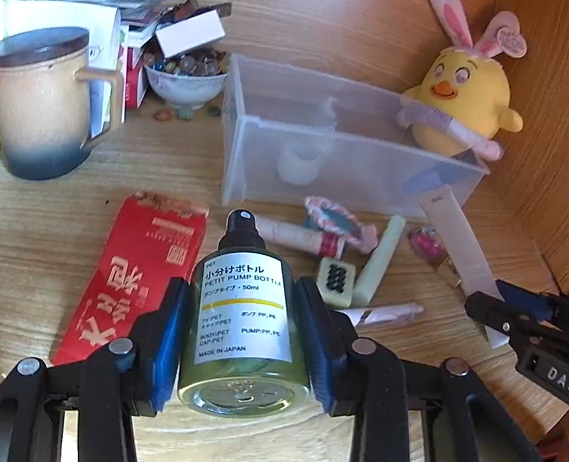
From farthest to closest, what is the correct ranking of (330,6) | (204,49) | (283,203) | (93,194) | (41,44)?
(330,6) > (204,49) > (283,203) > (93,194) > (41,44)

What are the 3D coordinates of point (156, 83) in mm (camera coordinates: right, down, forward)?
(-138, -162, 303)

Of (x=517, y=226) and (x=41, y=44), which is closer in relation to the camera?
(x=41, y=44)

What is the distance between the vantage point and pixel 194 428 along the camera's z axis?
130 mm

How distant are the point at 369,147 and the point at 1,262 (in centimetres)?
27.7

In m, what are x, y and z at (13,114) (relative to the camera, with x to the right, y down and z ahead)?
(-0.192, -0.081, 0.155)

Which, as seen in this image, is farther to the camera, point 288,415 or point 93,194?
point 93,194

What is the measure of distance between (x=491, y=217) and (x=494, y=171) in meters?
0.114

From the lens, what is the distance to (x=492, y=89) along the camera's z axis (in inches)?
13.01

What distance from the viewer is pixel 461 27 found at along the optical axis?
35.4 centimetres

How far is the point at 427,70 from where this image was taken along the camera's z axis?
1.469 feet

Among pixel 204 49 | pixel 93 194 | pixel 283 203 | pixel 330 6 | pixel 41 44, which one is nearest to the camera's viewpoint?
pixel 41 44

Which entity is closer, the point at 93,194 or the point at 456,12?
the point at 93,194

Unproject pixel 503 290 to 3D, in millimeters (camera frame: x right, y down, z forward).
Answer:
(167, 48, 197)

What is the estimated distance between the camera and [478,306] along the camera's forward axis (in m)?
0.182

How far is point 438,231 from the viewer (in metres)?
0.238

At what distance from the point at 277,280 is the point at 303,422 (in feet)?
0.315

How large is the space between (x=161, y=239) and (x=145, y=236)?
0.034 ft

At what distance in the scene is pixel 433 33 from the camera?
398mm

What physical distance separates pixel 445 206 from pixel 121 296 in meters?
0.250

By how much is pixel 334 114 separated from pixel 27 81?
0.331 metres

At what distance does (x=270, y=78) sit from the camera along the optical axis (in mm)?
326

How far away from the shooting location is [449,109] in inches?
14.25
